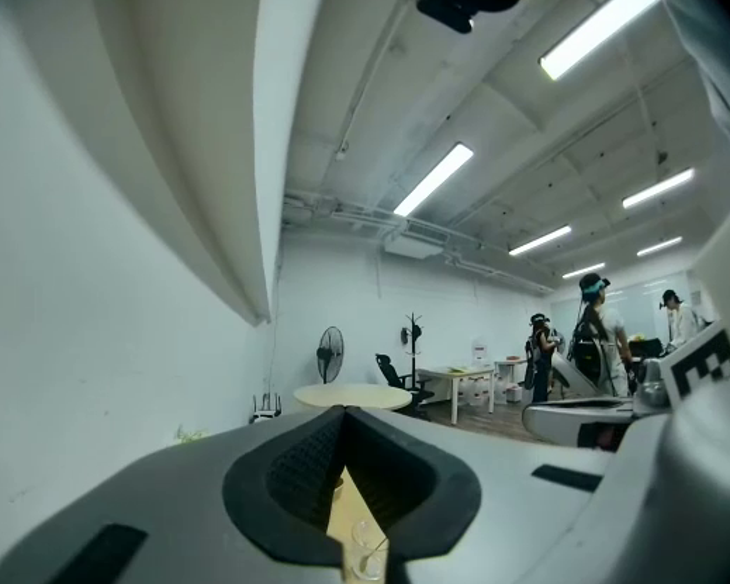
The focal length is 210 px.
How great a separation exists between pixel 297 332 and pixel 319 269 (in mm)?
1085

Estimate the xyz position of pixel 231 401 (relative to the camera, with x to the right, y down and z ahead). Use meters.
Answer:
(-0.723, 0.604, 0.934)

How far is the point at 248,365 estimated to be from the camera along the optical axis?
5.327 ft

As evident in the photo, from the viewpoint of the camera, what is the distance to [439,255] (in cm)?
444.2

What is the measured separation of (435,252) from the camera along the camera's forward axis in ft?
12.501

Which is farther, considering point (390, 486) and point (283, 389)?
point (283, 389)

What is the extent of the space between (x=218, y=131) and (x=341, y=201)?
8.598ft

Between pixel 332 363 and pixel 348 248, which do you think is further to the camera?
pixel 348 248

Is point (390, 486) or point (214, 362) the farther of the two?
point (214, 362)

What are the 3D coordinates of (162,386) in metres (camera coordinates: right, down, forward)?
(-0.387, 0.180, 0.277)

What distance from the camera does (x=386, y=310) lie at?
3.632 metres

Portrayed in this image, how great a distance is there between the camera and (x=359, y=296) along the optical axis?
351.3 cm

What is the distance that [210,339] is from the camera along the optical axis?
0.609 meters

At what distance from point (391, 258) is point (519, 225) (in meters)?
2.661

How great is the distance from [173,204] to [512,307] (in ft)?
20.976

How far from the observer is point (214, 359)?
663mm

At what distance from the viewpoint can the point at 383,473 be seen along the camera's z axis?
7.1cm

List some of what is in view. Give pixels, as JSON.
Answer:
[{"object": "cup", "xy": [366, 549]}]
